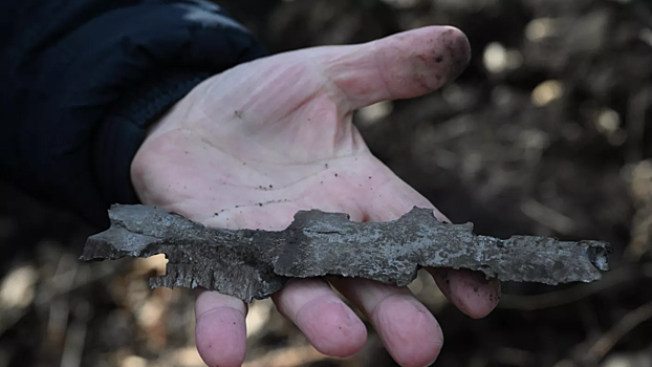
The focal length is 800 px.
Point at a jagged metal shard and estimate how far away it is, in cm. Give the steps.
Pixel: (333, 252)
Endpoints: (86, 243), (606, 256)
Span in pixels = sqrt((606 - 86)^2 + (256 - 243)^2) = 520 px
Physical span ≈ 23.5 cm
Depth = focal length * physical span / span in pixels = 800 * 23.5 / 520 = 36.2 cm
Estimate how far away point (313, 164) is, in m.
0.415
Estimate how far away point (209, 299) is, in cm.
35.3
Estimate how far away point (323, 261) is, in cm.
35.8
